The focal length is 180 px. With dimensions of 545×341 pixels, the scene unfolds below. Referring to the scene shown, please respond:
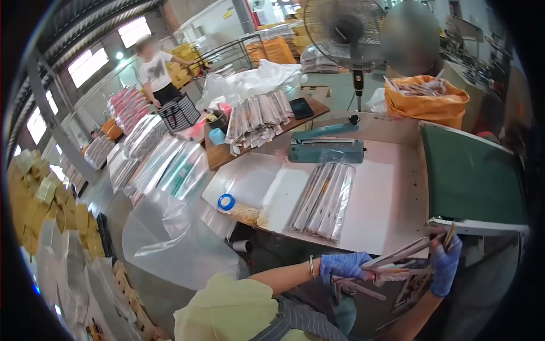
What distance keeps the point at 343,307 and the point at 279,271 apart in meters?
0.361

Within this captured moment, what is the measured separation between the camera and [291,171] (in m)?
0.715

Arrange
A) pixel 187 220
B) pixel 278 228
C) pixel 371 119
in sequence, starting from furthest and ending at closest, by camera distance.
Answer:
pixel 371 119 → pixel 278 228 → pixel 187 220

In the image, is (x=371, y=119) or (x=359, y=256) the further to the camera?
(x=371, y=119)

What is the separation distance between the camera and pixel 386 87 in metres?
0.639

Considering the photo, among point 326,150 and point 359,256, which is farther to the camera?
point 326,150

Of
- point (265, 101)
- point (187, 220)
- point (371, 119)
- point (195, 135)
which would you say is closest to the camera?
point (187, 220)

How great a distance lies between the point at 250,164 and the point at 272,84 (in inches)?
42.29

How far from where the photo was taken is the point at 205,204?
2.983 feet

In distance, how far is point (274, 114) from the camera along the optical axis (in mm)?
738

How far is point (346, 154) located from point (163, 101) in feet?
7.681

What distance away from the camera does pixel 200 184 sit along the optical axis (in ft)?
3.373

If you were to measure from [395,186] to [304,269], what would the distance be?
1.535 ft

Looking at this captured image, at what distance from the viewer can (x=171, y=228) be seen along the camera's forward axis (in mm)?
487

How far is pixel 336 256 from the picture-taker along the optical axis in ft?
1.053

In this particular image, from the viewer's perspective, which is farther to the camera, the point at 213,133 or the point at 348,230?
the point at 213,133

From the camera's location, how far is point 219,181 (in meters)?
0.692

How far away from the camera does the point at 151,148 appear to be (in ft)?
4.986

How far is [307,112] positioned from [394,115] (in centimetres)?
38.8

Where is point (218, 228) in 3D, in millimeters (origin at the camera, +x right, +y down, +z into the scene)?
(-280, 341, 808)

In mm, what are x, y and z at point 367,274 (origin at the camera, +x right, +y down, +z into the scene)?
(202, 246, 280)

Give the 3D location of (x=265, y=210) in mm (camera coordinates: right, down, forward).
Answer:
(-34, 188, 648)

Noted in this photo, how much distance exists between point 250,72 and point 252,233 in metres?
1.682
